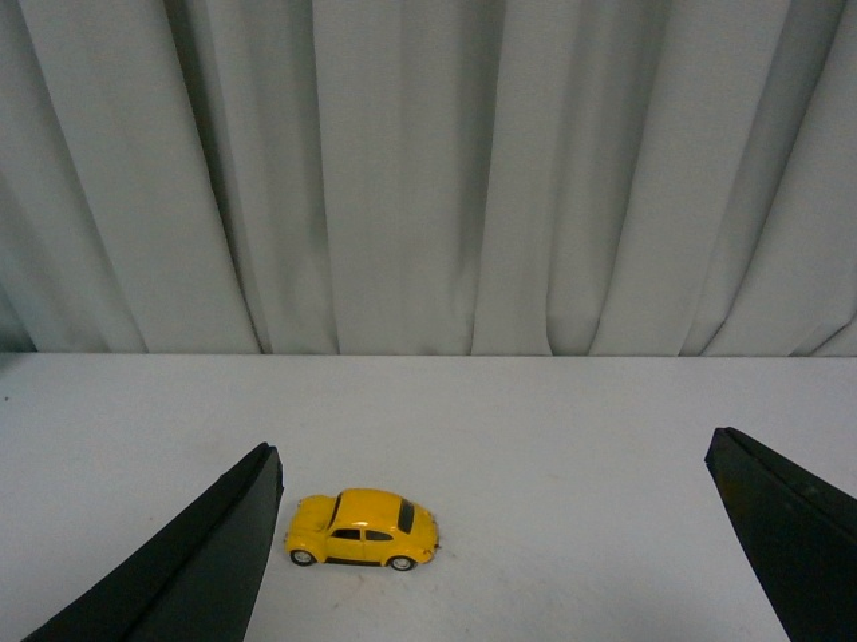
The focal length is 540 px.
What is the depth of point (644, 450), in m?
0.47
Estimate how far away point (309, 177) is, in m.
0.47
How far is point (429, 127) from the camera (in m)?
0.44
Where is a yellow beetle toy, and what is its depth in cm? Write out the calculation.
Pixel: (363, 528)
Edges: (289, 524), (437, 532)
Size in pixels = sqrt((437 - 289)^2 + (532 - 524)^2) = 148 px
Actual size: about 10.3 cm
Depth = focal length * actual size / size in pixels = 540 * 10.3 / 148 = 37.6 cm
